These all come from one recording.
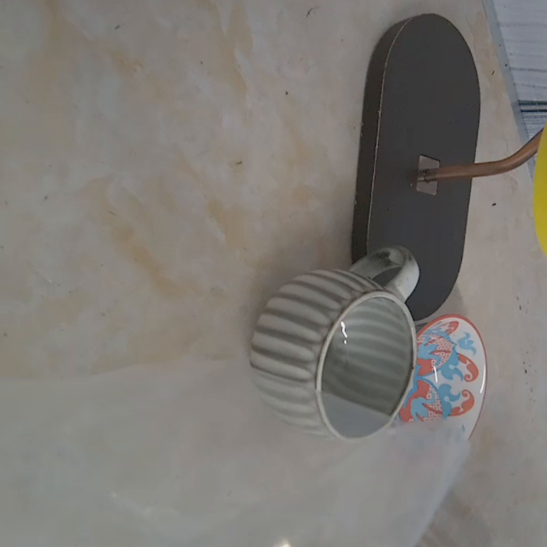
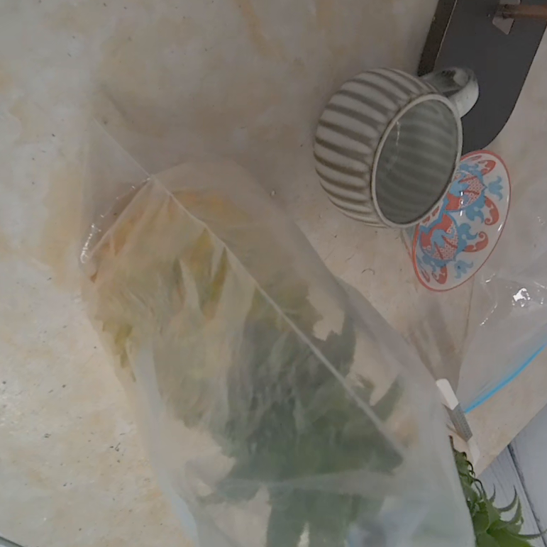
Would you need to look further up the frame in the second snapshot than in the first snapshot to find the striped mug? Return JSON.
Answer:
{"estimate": "yes"}
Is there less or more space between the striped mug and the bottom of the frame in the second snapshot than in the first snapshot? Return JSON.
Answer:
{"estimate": "more"}
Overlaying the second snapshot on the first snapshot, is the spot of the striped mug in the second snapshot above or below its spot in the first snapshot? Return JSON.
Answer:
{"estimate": "above"}
